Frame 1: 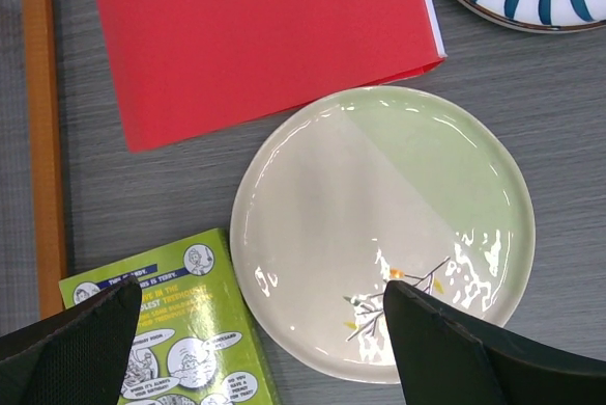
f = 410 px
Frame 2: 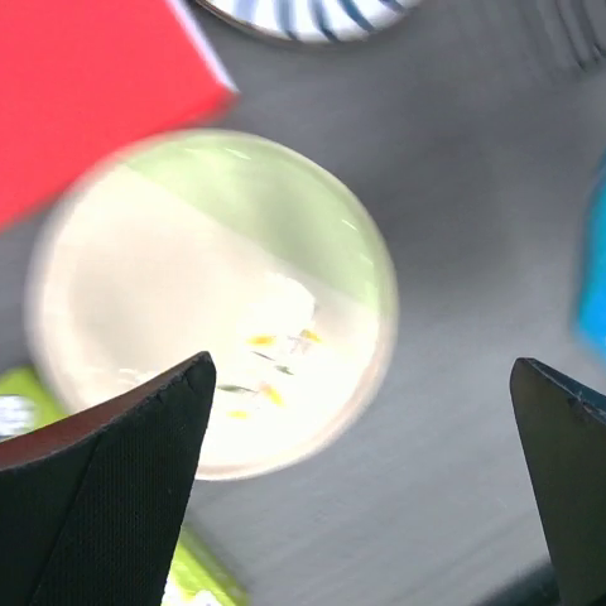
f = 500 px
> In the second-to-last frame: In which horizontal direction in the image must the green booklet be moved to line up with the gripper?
right
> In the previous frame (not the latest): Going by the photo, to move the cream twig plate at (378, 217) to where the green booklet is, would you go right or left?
left
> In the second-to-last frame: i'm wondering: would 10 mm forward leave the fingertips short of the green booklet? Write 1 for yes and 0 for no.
1
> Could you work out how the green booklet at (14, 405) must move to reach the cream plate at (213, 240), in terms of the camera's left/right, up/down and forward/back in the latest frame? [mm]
right: 96 mm, up: 94 mm and forward: 40 mm
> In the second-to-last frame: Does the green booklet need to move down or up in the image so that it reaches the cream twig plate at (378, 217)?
up
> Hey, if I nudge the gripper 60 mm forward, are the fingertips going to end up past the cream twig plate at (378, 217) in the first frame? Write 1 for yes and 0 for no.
0
